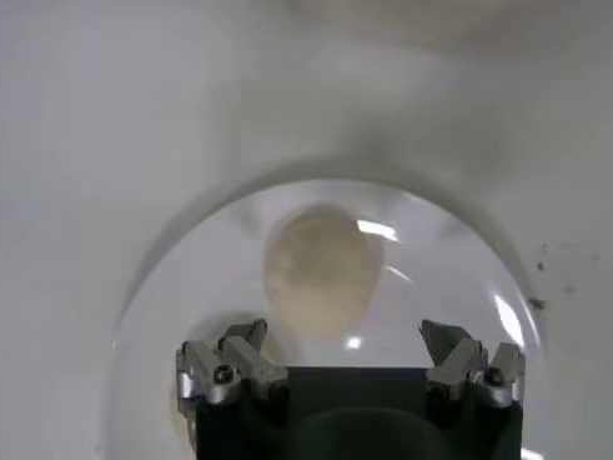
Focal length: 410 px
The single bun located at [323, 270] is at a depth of 30 centimetres.
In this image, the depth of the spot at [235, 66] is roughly 31 centimetres.
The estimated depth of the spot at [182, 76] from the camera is 31 centimetres.
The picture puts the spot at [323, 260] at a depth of 30 centimetres.
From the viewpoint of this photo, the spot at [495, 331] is 30 centimetres away.
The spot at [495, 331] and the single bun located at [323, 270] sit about 14 centimetres from each other.
